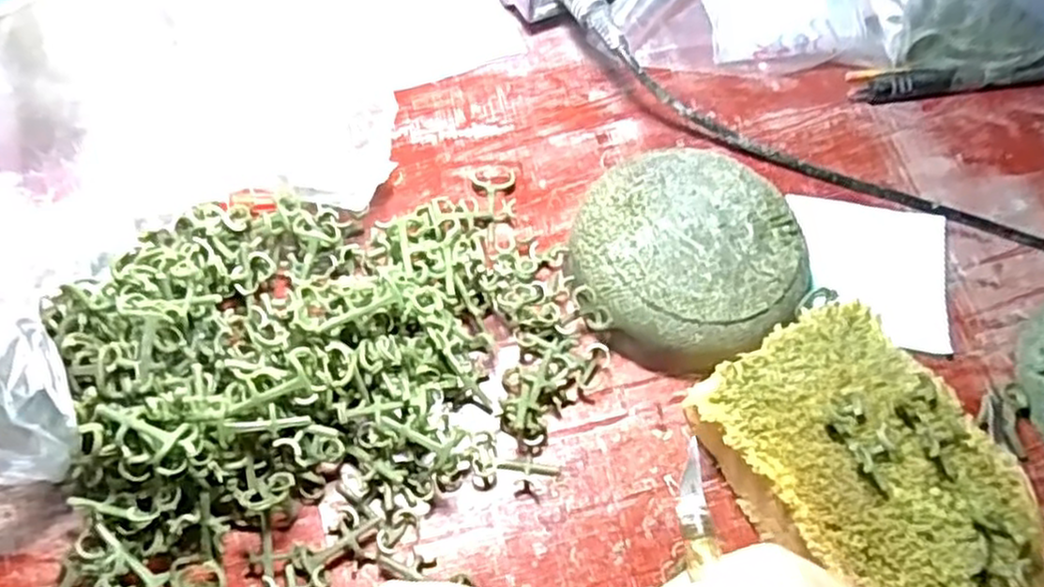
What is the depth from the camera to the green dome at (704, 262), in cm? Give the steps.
Edge pixels: (567, 260), (809, 260)
Actual size across the view ≈ 11.1 cm
Size in pixels = 809 - 567 = 242 px
Focal length ≈ 740 px
Distance = focal length × actual size / size in pixels = 740 × 11.1 / 242 = 33.9 cm
